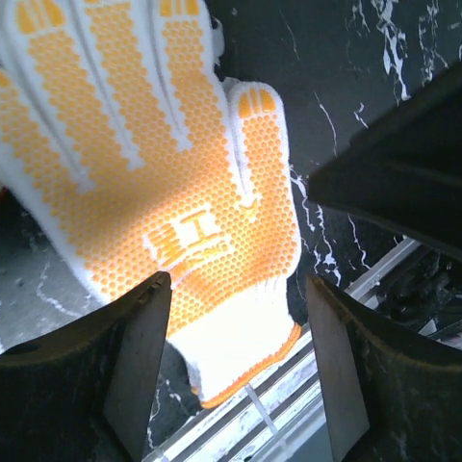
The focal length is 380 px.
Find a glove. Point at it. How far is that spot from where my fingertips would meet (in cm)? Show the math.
Where the fingertips would meet: at (238, 281), depth ~ 14.9 cm
Glove: at (147, 172), depth ~ 18.9 cm
Ahead = object depth - fingertip depth = 18.9 - 14.9 = 4.0 cm
Right of the fingertips ~ -4.6 cm
Down from the fingertips ~ -5.0 cm
Distance = sqrt(ahead**2 + right**2 + down**2) = sqrt(4.0**2 + (-4.6)**2 + (-5.0)**2) = 7.9 cm
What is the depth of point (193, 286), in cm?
20.6
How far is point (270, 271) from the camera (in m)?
0.23
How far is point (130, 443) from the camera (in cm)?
9.9
